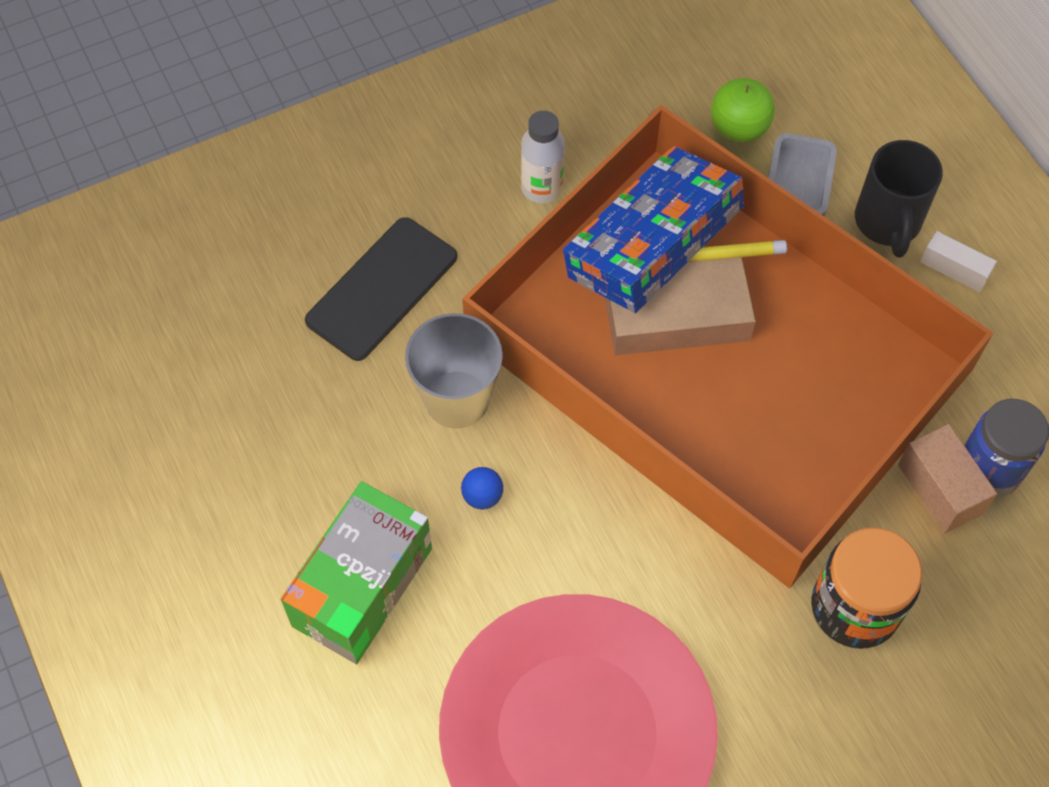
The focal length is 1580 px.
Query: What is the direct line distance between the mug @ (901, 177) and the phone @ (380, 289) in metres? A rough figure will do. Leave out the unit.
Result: 0.5
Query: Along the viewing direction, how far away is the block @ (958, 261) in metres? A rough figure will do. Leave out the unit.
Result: 1.6
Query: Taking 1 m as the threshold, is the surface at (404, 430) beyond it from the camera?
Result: yes
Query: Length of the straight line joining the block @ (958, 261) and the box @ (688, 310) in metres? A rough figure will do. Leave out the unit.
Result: 0.3
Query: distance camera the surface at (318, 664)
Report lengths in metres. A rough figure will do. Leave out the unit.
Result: 1.4
